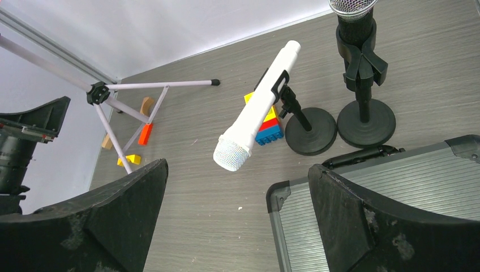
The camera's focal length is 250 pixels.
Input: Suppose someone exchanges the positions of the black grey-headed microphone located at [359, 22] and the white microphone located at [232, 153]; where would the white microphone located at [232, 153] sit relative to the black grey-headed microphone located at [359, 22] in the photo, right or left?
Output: right
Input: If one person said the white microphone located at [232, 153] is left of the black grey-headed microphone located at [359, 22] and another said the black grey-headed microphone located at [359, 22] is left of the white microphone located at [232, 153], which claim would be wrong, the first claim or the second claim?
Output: the second claim
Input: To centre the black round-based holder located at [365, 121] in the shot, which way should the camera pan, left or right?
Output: right
